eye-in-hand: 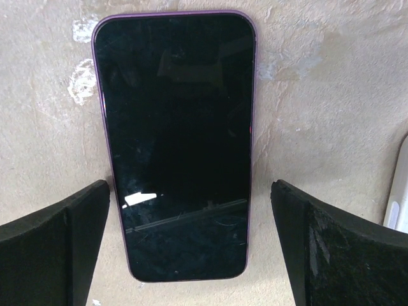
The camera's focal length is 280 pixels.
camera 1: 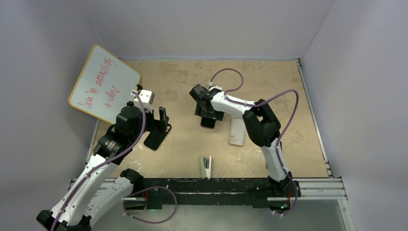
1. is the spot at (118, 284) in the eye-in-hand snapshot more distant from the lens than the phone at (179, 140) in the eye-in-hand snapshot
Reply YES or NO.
YES.
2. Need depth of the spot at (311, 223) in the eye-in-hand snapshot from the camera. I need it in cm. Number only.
10.0
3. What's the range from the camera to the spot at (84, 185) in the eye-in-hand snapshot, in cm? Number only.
14.9
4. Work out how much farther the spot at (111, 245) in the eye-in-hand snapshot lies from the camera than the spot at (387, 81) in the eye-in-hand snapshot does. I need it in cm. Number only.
3.1
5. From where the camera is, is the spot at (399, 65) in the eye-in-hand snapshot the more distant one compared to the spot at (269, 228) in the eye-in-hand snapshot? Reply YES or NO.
NO.
